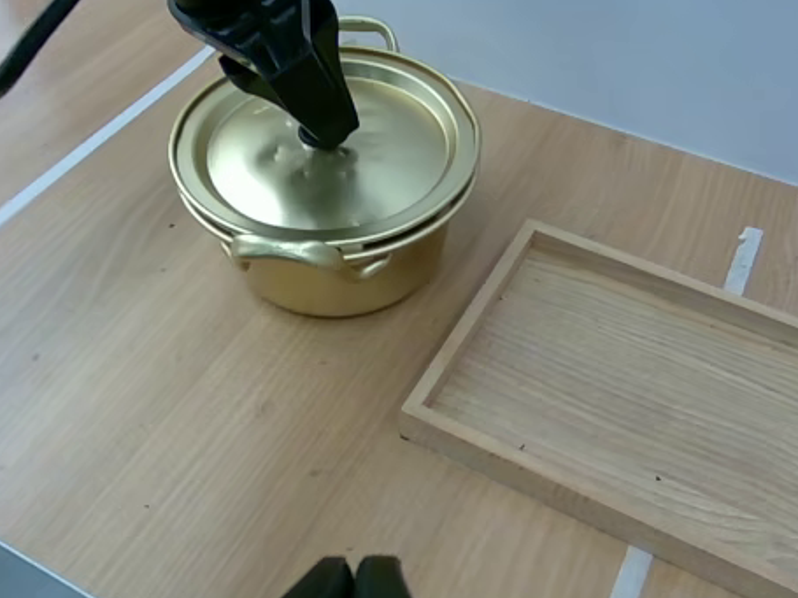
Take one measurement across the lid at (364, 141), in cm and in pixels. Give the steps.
Actual size ≈ 16.6 cm
Endpoints: (182, 190), (470, 113)
Size in the image = √((470 − 182)² + (190 − 113)²) = 298 px
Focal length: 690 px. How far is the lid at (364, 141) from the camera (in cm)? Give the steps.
Depth = focal length × actual size ÷ size in the image = 690 × 16.6 ÷ 298 = 38.4 cm
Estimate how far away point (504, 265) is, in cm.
39.7
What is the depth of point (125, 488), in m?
0.340
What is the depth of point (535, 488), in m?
0.333
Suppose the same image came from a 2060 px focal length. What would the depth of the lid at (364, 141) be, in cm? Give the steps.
Depth = focal length × actual size ÷ size in the image = 2060 × 16.6 ÷ 298 = 114.8 cm
